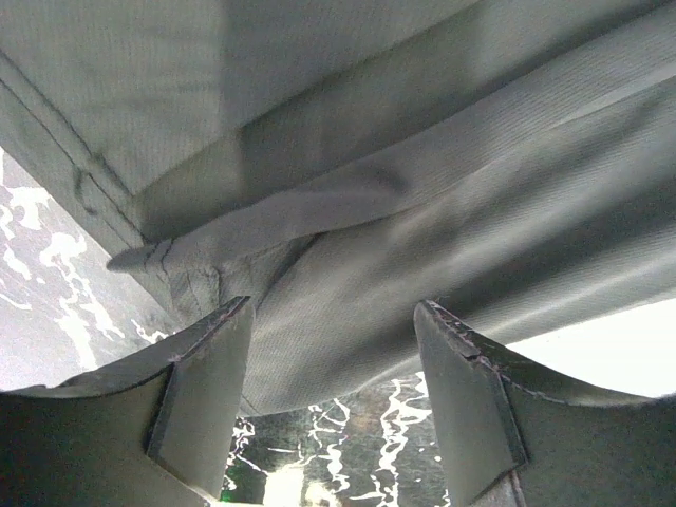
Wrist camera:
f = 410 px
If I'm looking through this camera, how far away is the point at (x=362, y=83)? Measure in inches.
5 inches

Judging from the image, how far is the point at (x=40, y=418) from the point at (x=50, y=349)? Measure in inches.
7 inches

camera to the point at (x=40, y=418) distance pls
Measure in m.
0.05 meters

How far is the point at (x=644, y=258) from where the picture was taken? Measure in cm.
14 centimeters

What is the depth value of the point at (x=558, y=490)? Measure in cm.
6 centimeters

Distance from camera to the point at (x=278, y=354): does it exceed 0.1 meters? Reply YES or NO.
YES

